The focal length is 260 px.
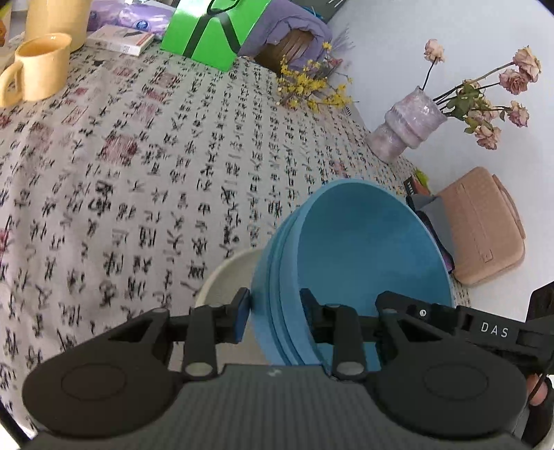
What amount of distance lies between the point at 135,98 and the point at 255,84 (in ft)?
0.999

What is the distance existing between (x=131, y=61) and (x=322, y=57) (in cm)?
97.9

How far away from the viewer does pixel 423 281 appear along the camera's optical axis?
190 millimetres

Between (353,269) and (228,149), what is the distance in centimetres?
25.7

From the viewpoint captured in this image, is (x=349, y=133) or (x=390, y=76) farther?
(x=390, y=76)

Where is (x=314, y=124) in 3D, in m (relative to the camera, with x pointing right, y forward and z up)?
(0.093, 0.574, 0.251)

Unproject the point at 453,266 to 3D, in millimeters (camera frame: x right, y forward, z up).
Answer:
(444, 533, -89)

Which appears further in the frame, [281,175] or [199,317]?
[281,175]

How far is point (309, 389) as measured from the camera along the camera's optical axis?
0.052 m

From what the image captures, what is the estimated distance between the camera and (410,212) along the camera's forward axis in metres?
0.188

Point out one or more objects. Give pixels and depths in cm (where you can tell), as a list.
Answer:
- table (139,166): 27.0 cm
- vase (405,128): 60.2 cm
- yellow mug (42,66)
- yellow sprigs (312,87): 50.2 cm
- tan case (485,228): 52.9 cm

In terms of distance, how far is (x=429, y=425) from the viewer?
0.113ft

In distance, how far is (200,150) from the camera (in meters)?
0.336

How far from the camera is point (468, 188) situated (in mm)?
602

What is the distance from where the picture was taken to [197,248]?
264mm

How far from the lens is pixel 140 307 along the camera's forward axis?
20.1cm

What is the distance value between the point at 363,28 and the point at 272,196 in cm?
217.3

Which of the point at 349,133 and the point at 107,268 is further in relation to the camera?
the point at 349,133
